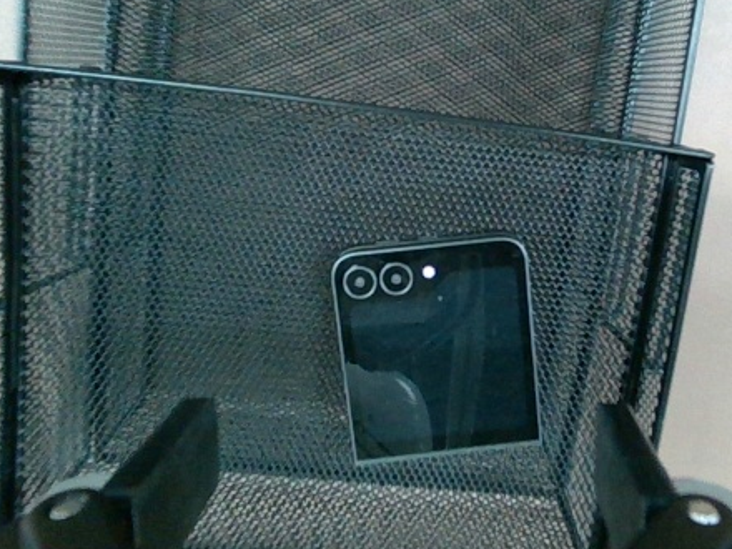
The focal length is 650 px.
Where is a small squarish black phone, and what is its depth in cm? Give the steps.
Position in the image: (438, 350)
Edges: (427, 245), (448, 450)
Span in the image = √((448 - 427)² + (450 - 245)²) = 206 px
Real span ≈ 8.0 cm
Depth = focal length × real span / span in the image = 650 × 8.0 / 206 = 25.2 cm
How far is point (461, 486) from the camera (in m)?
0.333
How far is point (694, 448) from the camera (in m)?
0.405
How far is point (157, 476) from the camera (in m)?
0.118
